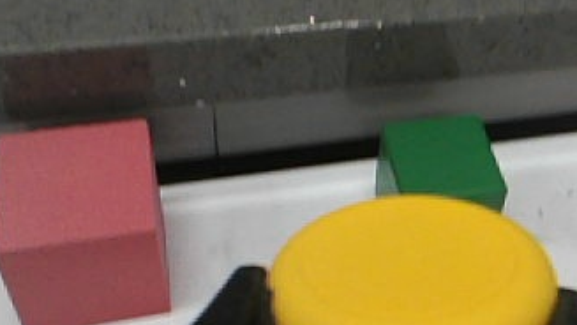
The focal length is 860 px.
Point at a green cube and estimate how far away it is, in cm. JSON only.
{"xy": [440, 156], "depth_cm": 39.5}
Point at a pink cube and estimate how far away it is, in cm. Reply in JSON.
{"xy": [80, 253], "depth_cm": 33.5}
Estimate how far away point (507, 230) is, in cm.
11.7
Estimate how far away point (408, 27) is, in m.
0.388
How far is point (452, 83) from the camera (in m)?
0.425
